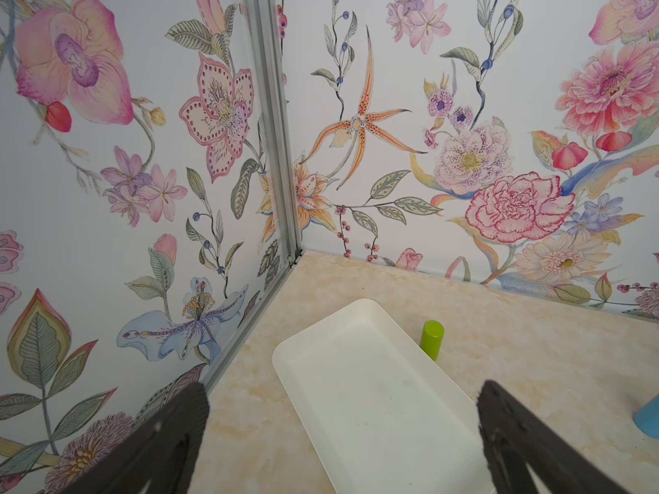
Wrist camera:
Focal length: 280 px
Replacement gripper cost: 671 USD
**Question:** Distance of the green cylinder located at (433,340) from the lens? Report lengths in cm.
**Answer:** 39.7

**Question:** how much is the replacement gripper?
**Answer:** The replacement gripper costs 671 USD.

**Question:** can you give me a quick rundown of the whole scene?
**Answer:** A white rectangular tray sits on a beige marbled surface, with a small green cylinder beside it and a blue object partly cut off at the right edge. The walls behind and to the left are white with a colorful floral print, and a grey metal post stands at the corner. Two dark, blurry gripper fingers show at the bottom of the frame.

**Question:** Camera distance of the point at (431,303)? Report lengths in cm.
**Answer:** 51.7

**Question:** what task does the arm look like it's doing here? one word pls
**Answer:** Pick-and-place

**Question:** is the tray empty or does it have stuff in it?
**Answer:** Empty, from what's visible

